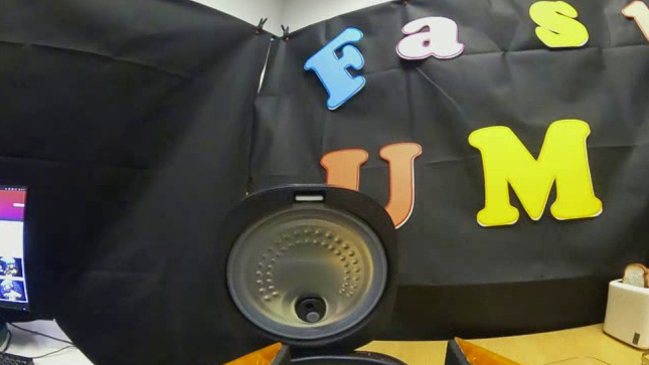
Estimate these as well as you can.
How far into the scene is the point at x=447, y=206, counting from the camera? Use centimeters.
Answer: 76.9 centimeters
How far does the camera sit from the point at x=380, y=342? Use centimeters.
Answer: 75.4 centimeters
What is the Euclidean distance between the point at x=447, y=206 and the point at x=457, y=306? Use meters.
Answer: 0.296 meters
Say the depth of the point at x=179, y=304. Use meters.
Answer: 0.812 meters
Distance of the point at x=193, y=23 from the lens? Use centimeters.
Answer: 94.8 centimeters
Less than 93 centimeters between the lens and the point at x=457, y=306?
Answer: yes
